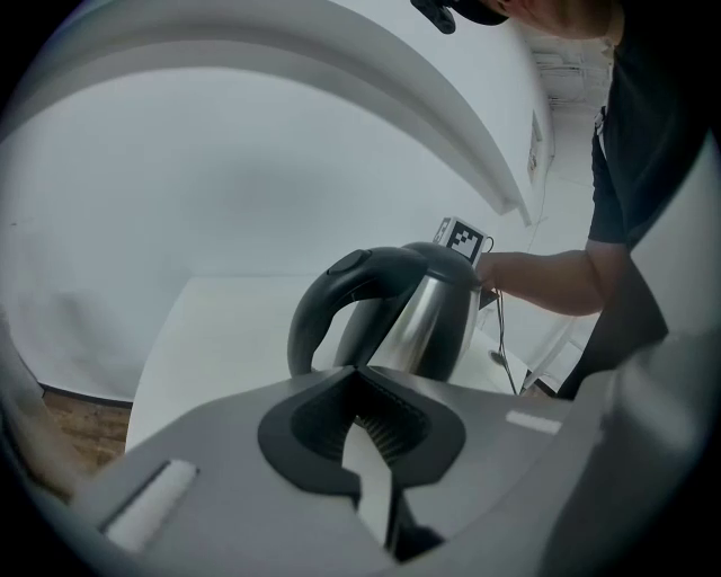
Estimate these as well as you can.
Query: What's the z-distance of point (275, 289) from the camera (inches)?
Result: about 16.9 inches
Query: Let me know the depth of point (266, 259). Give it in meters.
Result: about 0.455 meters
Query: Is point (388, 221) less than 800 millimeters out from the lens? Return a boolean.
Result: true
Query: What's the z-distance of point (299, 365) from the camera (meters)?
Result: about 0.144 meters
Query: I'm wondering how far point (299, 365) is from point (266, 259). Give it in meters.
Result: about 0.407 meters
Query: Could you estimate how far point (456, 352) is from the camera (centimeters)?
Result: about 14.4 centimeters
